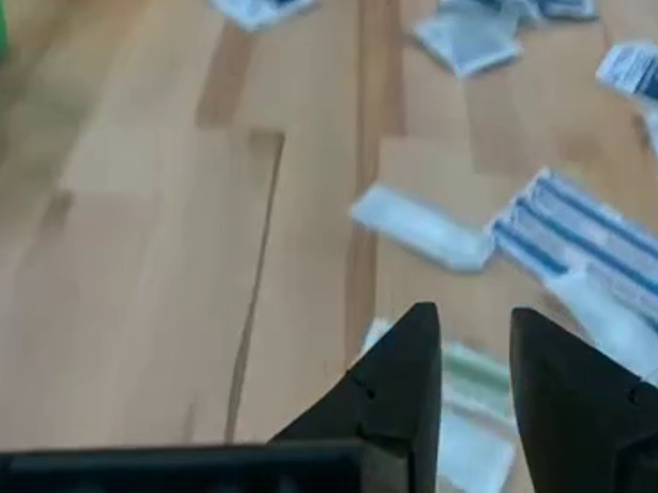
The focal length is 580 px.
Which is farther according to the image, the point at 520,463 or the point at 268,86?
the point at 268,86

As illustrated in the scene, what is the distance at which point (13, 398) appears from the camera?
202 millimetres

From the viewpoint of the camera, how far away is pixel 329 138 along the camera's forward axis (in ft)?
0.898

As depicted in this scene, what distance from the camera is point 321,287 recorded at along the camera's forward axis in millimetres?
224

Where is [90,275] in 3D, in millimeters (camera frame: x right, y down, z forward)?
(-85, 10, 230)

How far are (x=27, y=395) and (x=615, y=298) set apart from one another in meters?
0.209

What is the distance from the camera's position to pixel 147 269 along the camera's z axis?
0.231m

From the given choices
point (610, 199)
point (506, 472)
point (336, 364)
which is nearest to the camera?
point (506, 472)

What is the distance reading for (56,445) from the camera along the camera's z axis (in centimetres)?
19.3

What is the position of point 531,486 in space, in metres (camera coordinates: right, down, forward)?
(0.064, 0.076, 0.176)

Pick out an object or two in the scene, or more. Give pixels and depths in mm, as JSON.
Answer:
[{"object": "green-striped packet", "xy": [467, 389], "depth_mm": 196}]

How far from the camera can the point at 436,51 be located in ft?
1.031

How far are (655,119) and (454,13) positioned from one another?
13.3 cm

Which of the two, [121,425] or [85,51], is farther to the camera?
[85,51]

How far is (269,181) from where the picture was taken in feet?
0.845

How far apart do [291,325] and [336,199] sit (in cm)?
6.2

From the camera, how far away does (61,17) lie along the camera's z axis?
33.1cm

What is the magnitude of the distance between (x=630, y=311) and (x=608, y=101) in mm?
135
